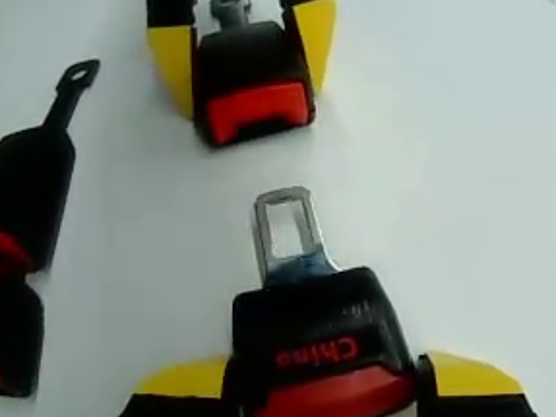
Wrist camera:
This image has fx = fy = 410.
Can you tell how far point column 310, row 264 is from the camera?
approx. 14.2 centimetres
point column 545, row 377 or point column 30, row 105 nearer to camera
point column 545, row 377
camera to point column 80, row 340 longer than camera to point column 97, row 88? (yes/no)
no
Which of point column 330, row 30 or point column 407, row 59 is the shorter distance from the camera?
point column 330, row 30
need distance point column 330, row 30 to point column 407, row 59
approx. 6.0 centimetres
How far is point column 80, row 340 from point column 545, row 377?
approx. 17.3 centimetres
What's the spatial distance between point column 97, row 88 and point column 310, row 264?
approx. 18.4 centimetres
